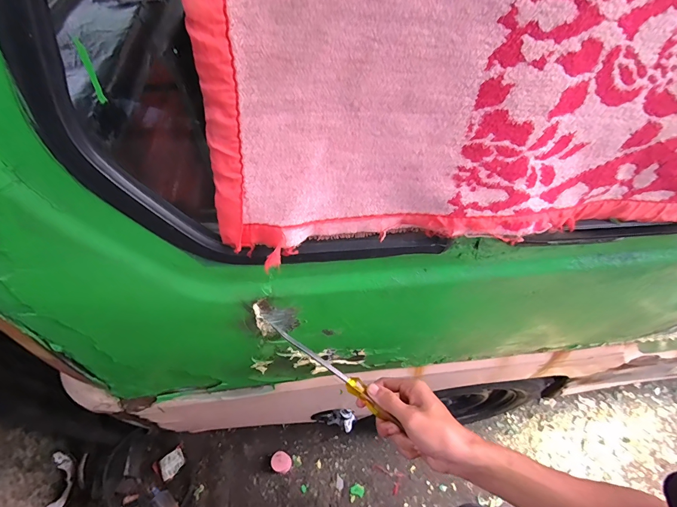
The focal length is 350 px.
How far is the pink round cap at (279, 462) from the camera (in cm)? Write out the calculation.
Opposite edges: (281, 450), (281, 474)
Real size across the line of sight ≈ 8.5 cm
Apparent size = 474 - 450 = 24 px
Distance from the camera = focal length × real size / apparent size = 350 × 8.5 / 24 = 124.0 cm
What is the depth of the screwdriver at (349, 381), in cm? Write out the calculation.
Opposite edges: (267, 317), (403, 432)
Real size across the line of sight ≈ 22.3 cm
Apparent size = √((403 - 267)² + (432 - 317)²) = 178 px
Distance from the camera = focal length × real size / apparent size = 350 × 22.3 / 178 = 43.8 cm
